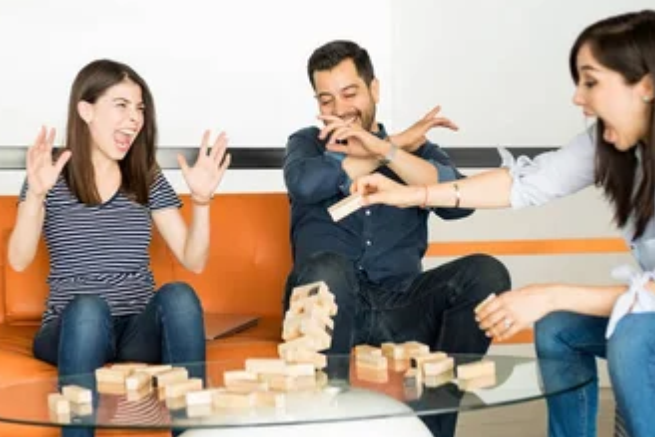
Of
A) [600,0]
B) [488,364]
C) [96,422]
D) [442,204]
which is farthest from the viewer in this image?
[600,0]

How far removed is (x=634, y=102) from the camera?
233 centimetres

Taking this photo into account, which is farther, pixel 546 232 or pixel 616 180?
pixel 546 232

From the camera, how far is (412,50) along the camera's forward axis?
5768 mm

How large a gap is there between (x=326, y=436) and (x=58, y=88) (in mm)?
3733

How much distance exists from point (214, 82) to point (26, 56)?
848 millimetres

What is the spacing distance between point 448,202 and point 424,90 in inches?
120

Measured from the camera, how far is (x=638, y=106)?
2.33 meters

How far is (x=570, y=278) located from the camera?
17.9 ft

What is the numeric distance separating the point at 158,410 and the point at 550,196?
3.36 ft

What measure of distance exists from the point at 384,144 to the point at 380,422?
1.02m

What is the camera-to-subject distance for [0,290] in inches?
134

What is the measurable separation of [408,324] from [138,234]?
0.68 m

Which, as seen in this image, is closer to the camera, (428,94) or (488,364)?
(488,364)

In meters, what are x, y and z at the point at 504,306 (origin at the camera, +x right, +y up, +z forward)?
(0.31, -0.16, 2.31)

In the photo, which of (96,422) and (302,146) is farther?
(302,146)

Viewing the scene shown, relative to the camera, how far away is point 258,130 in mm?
5882

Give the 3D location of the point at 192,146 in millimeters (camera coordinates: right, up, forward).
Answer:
(-551, 294, 5231)

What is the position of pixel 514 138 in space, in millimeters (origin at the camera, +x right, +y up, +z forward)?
(780, 335, 5457)

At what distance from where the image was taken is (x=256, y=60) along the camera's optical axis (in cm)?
585

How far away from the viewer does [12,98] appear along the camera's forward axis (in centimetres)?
551

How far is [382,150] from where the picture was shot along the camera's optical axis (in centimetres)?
305

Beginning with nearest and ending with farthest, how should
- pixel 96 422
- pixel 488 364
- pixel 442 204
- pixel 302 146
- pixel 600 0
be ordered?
1. pixel 96 422
2. pixel 488 364
3. pixel 442 204
4. pixel 302 146
5. pixel 600 0
